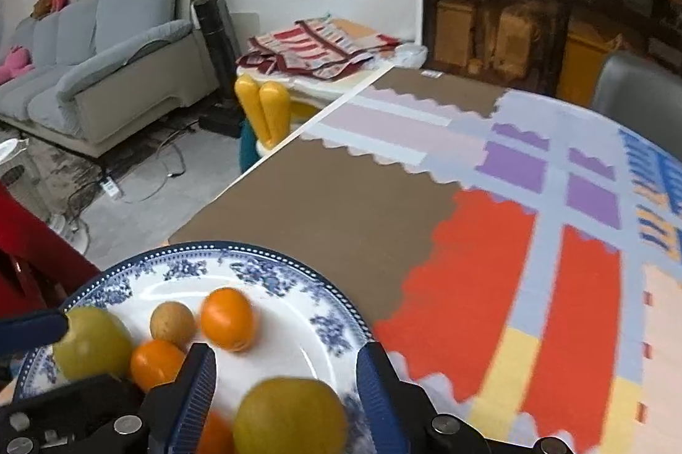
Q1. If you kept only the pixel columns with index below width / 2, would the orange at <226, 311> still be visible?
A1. yes

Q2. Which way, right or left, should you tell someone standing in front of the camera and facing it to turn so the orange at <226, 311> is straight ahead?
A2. right

